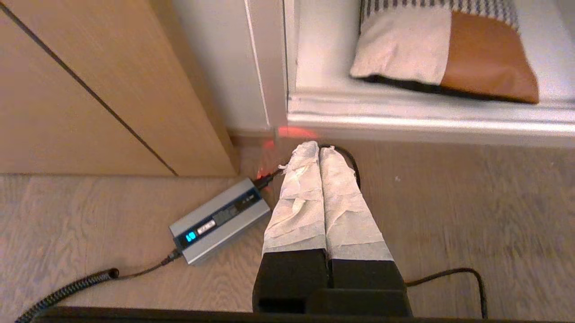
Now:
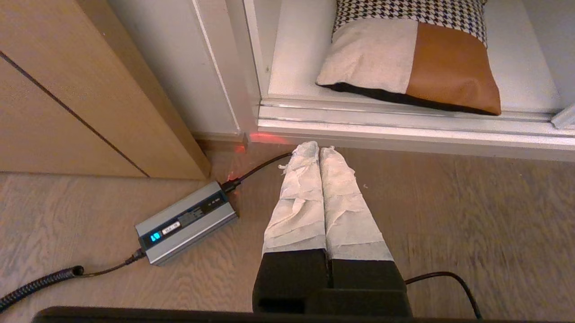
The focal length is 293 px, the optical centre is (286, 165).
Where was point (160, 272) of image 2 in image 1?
[196, 271]
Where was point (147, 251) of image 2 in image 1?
[184, 251]
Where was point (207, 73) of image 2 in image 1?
[246, 67]
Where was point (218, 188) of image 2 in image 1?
[251, 185]
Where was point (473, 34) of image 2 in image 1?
[508, 21]
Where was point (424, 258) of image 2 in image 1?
[461, 249]
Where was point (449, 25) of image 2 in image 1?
[482, 12]
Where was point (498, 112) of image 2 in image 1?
[536, 101]
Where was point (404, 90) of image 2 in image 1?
[439, 81]
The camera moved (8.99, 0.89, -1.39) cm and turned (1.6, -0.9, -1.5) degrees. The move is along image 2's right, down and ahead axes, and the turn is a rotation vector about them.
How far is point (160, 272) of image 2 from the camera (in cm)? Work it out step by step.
Same point in image 1: (196, 271)
Lens distortion: small
With the camera's turn undone = (196, 271) rotated by (-1.6, 0.9, 1.5) degrees = (197, 277)
Disparity in x = 197 - 160 = 37 px
Pixels from centre = 197 - 286 = -89 px
Depth = (focal length * move right - pixels from centre * move ahead) / disparity = (293 * 8.99 - (-89) * (-1.39)) / 37 = (2634.07 - 123.71) / 37 = 2510.36 / 37 = 67.8 cm
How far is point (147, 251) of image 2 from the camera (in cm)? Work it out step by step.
Same point in image 1: (184, 251)
Lens distortion: small
With the camera's turn undone = (184, 251) rotated by (-1.6, 0.9, 1.5) degrees = (186, 257)
Disparity in x = 186 - 147 = 39 px
Pixels from centre = 186 - 286 = -100 px
Depth = (focal length * move right - pixels from centre * move ahead) / disparity = (293 * 8.99 - (-100) * (-1.39)) / 39 = (2634.07 - 139) / 39 = 2495.07 / 39 = 64.0 cm
